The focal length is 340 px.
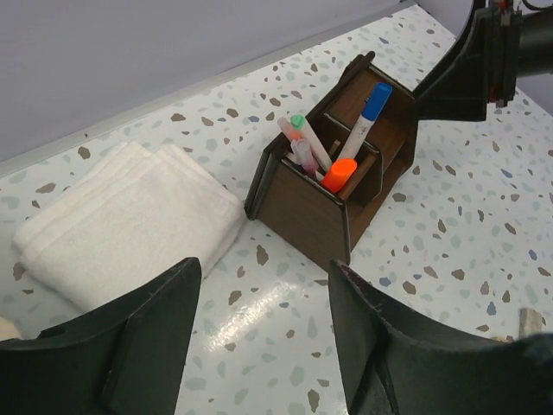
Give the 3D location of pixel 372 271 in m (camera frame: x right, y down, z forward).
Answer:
(0.114, 0.077, 0.421)

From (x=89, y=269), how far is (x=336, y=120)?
289mm

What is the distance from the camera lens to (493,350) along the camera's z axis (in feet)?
0.133

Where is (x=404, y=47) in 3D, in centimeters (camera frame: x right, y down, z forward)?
(23.6, -31.3, 64.1)

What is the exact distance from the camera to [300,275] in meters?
0.402

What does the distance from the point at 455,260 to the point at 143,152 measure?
42.6cm

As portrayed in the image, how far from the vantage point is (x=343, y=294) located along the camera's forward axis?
0.380 feet

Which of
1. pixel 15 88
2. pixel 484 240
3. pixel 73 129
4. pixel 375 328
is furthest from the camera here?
pixel 484 240

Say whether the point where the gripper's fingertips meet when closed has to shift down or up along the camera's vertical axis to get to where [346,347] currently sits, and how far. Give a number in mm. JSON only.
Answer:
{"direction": "down", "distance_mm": 21}

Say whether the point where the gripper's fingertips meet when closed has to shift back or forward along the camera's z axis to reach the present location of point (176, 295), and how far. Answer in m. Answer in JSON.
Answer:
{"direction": "back", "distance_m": 0.036}

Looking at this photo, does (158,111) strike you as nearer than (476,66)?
No

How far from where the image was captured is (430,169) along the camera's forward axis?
20.26 inches

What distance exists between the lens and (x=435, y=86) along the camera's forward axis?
34.7 cm

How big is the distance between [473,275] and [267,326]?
28.4 cm

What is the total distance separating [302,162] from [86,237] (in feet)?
0.770

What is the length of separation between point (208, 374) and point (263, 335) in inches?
2.66

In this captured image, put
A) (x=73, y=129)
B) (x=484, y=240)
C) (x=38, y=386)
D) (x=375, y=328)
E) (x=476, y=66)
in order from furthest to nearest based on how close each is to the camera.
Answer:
(x=484, y=240), (x=73, y=129), (x=476, y=66), (x=375, y=328), (x=38, y=386)

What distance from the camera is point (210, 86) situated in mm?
510

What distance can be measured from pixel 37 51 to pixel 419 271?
0.499 meters

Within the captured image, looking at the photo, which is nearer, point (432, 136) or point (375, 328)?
point (375, 328)

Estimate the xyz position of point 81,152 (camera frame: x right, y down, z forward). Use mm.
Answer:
(-253, -73, 421)

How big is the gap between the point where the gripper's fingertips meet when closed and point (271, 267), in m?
0.255

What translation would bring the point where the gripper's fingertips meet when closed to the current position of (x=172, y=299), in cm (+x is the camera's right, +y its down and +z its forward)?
(-2.7, 0.4, -4.1)

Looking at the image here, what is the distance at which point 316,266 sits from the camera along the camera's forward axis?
0.410m

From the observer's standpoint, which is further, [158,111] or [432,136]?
[432,136]

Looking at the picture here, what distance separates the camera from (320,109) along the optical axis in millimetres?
335

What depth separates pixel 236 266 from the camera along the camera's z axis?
39.2 centimetres
